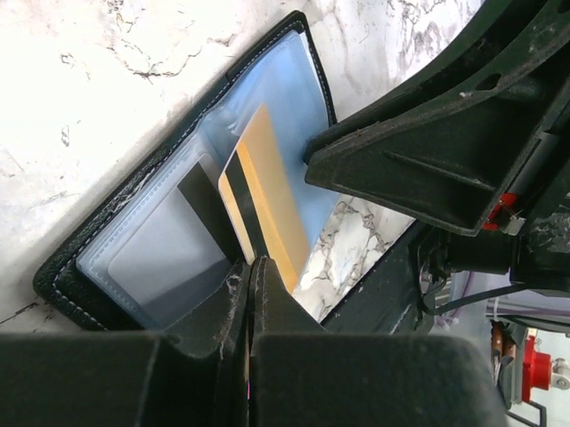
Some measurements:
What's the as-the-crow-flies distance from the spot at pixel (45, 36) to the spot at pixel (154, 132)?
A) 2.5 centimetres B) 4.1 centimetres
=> B)
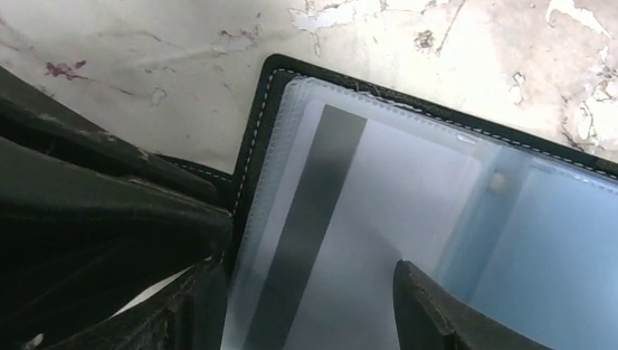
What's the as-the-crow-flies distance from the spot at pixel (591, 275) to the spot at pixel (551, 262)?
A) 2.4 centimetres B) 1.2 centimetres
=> B)
